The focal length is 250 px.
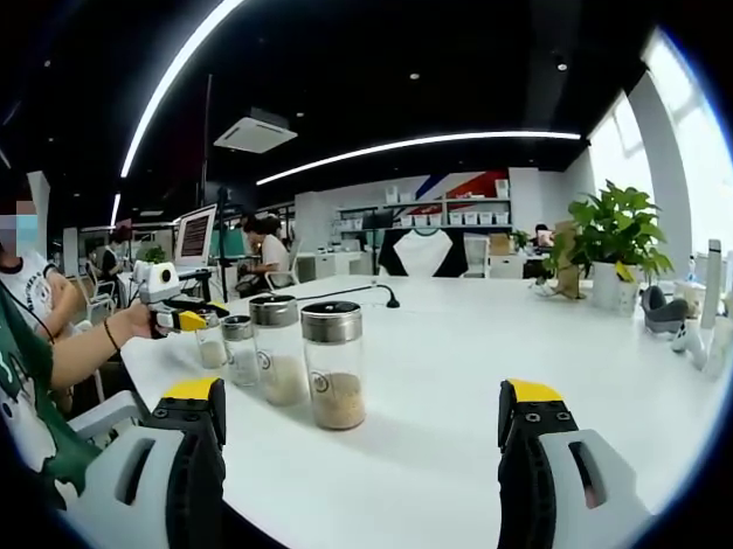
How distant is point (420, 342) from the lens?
0.417 metres

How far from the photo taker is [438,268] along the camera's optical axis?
4.006 feet

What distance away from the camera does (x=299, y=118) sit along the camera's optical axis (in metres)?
2.784

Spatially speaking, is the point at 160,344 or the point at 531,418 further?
the point at 160,344

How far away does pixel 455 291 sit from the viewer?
0.846 meters

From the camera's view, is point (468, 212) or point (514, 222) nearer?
point (514, 222)

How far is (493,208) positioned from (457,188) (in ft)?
2.934

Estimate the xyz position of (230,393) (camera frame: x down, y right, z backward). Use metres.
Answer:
(0.151, -0.171, -0.253)

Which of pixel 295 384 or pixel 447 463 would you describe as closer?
pixel 447 463

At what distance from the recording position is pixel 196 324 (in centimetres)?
28.0

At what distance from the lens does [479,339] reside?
16.09 inches

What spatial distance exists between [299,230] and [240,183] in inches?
157.14

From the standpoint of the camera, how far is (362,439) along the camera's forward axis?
0.191 m

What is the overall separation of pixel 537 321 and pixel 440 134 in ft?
12.383

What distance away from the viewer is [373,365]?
0.345 metres

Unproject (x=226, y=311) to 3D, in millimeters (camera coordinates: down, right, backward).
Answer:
(57, -217, -336)

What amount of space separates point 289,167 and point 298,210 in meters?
1.702

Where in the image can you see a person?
[37, 342]
